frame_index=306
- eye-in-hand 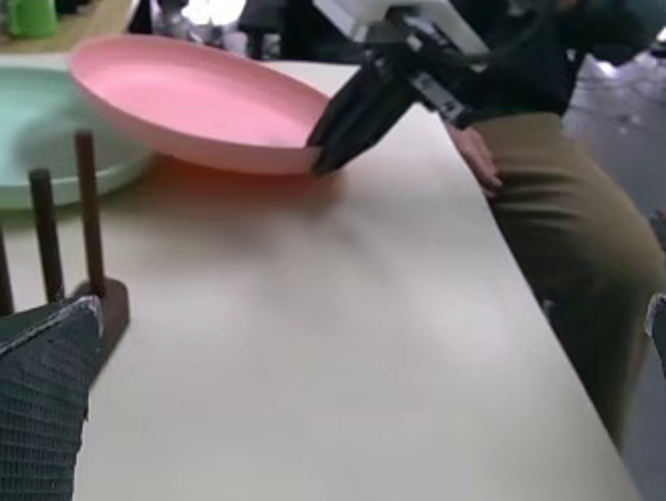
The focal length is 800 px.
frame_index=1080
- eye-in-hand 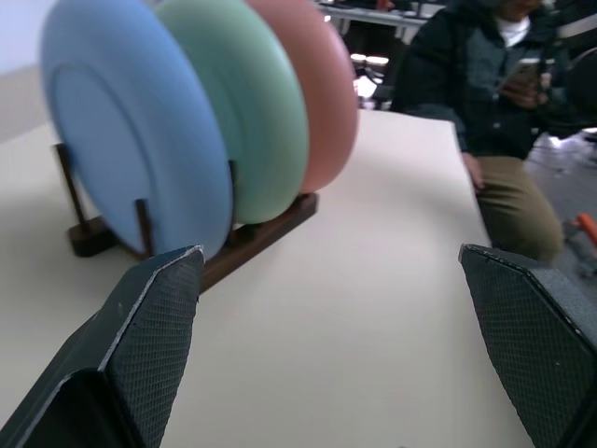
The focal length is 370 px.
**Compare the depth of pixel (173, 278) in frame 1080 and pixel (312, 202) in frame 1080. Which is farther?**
Pixel (312, 202) in frame 1080 is the more distant one.

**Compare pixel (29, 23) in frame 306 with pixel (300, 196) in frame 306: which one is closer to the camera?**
Looks like pixel (300, 196) in frame 306.

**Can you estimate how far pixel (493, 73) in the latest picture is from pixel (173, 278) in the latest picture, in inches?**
41.3 inches or so.

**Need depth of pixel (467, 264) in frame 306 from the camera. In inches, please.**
It's about 16.6 inches away.

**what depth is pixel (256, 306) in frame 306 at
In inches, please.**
14.8 inches.

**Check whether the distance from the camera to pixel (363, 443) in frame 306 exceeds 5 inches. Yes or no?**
Yes

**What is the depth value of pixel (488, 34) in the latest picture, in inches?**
35.4 inches.

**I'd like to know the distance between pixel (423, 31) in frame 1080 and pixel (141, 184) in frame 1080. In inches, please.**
Roughly 38.0 inches.

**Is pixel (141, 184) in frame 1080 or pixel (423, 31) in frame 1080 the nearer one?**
Looks like pixel (141, 184) in frame 1080.

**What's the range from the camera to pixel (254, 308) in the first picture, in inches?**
I'd estimate 14.7 inches.

